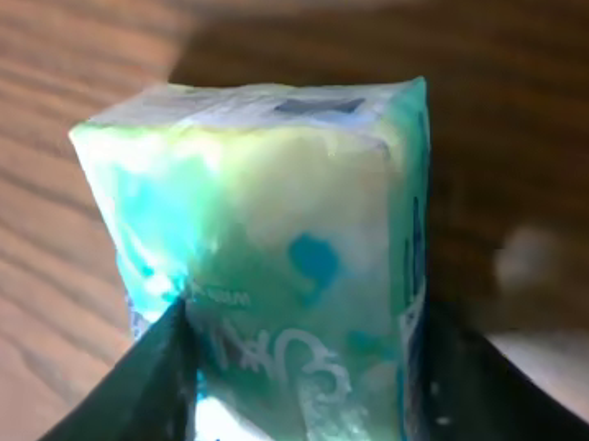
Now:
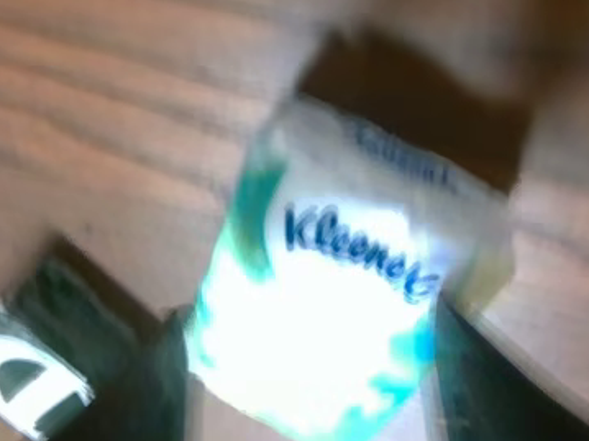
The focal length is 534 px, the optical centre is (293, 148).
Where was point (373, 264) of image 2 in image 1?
out of view
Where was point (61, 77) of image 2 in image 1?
hidden
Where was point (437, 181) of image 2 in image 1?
moved
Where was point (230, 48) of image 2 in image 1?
hidden
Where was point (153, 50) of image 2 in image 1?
hidden
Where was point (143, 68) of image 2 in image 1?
hidden
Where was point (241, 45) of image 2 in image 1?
hidden
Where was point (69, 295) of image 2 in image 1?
out of view
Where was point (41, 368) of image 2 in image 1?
out of view
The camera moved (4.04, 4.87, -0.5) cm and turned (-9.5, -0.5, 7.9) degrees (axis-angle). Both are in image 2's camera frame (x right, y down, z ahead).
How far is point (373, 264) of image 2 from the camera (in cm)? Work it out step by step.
In image 1: out of view, so can't triangulate
Depth by eye: about 8.5 cm
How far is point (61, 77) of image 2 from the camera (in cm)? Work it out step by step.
In image 1: hidden, so can't triangulate
Depth by eye: about 13.6 cm
